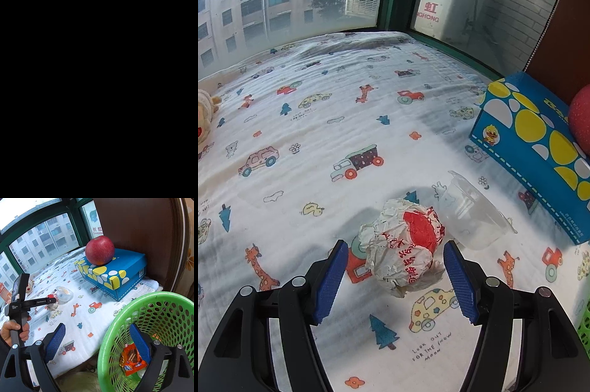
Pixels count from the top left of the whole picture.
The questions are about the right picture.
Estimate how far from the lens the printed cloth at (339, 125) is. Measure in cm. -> Maybe 20.6 centimeters.
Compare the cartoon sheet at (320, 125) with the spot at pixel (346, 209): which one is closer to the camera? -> Going with the spot at pixel (346, 209).
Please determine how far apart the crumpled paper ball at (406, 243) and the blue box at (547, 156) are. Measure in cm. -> They're about 16.6 centimeters apart.
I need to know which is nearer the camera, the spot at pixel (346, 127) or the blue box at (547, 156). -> The blue box at (547, 156), it seems.
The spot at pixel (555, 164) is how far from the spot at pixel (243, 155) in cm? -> 34.1 centimeters
